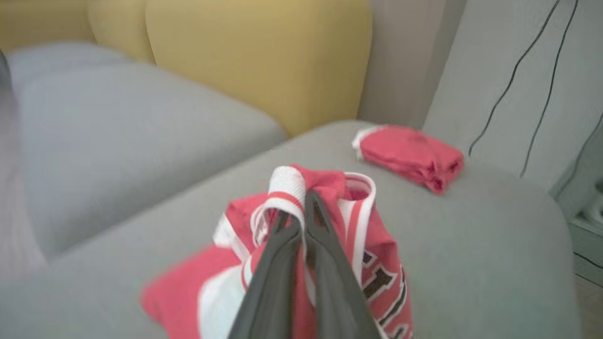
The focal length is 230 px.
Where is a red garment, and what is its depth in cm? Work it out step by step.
Location: (394, 146)
Edges: (361, 130), (456, 176)
Span in pixels = sqrt((456 - 361)^2 + (176 - 130)^2) = 106 px
Physical span ≈ 18.2 cm
Distance from the camera = focal length * physical span / span in pixels = 230 * 18.2 / 106 = 39.5 cm
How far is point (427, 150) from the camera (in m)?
0.388
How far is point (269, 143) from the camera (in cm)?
61.1
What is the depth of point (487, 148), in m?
0.899
